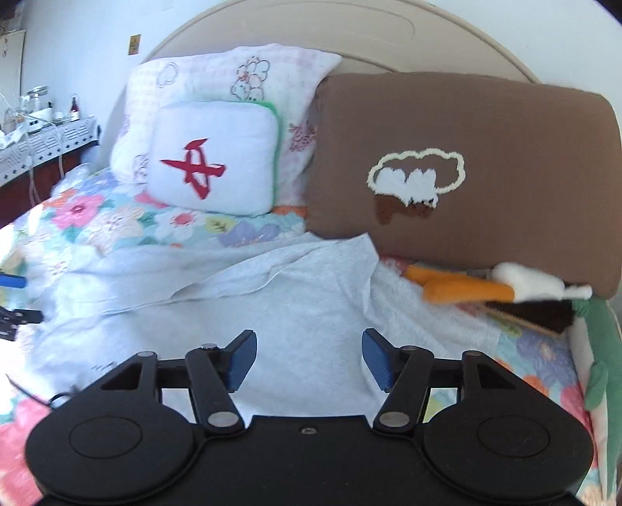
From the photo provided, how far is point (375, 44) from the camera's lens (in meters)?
0.447

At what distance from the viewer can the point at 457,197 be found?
386 millimetres

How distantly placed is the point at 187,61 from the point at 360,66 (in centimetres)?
42.7

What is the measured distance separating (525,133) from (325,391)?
467 millimetres

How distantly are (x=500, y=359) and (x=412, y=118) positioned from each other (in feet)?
1.294

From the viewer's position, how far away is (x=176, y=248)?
17.88 inches

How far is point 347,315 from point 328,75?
0.457 metres

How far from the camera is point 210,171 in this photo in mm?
532

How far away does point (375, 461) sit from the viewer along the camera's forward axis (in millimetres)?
45

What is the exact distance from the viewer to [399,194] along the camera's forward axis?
423mm

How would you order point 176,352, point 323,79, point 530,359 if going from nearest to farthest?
point 176,352 → point 530,359 → point 323,79

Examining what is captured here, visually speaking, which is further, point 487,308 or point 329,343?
point 487,308

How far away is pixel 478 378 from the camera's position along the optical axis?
0.229 feet

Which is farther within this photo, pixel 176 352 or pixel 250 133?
pixel 250 133

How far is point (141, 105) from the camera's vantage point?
0.603 m

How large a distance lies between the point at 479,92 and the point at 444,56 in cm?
15.5

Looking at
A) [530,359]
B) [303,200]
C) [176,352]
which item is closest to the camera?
[176,352]

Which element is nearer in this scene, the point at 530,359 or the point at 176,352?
the point at 176,352

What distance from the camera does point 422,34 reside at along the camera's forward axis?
1.318 feet

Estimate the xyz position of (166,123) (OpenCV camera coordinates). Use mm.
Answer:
(-320, -332, 539)

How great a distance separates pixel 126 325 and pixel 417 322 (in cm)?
41.0

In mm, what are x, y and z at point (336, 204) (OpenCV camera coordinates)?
(47, -114, 489)

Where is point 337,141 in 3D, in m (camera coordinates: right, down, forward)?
(0.050, -0.222, 0.465)
